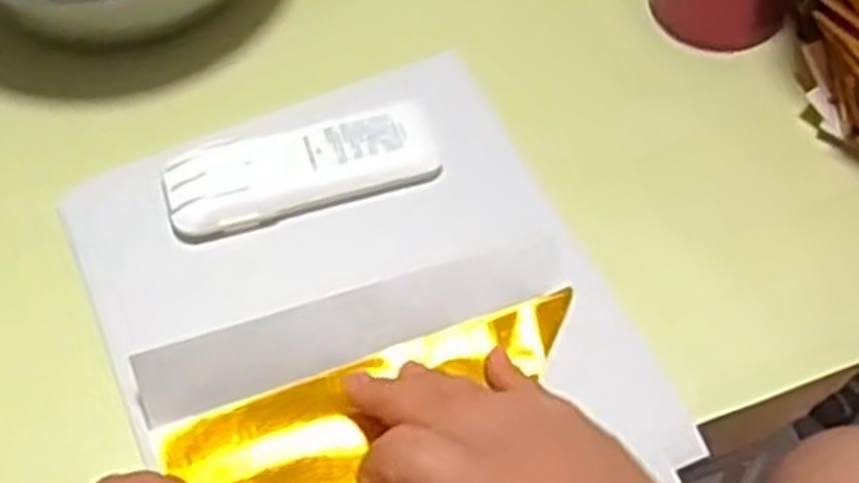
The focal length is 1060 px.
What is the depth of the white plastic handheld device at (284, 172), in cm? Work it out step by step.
Opposite edges: (164, 204), (435, 140)
Actual span ~ 12.7 cm
Span in pixels = sqrt((435 - 164)**2 + (204 - 140)**2) = 278 px
Depth = focal length * actual span / span in pixels = 1060 * 12.7 / 278 = 48.4 cm
